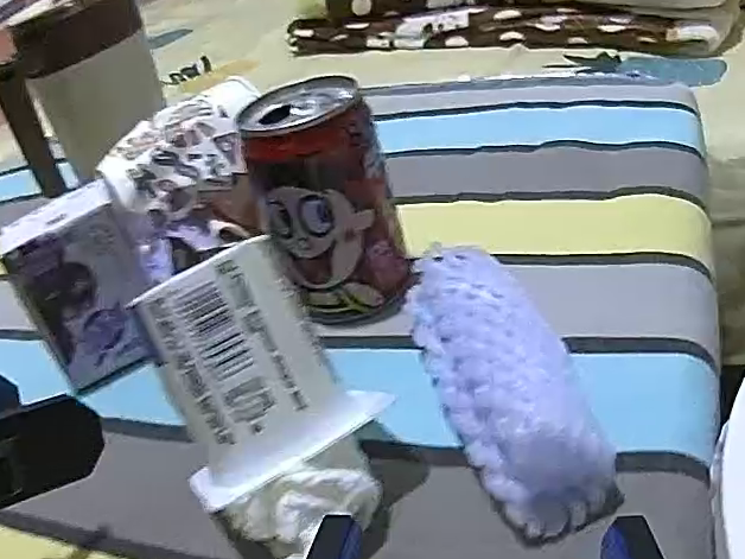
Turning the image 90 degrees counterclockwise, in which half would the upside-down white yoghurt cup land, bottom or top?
Bottom
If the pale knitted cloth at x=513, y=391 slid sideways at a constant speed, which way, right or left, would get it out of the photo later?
Left
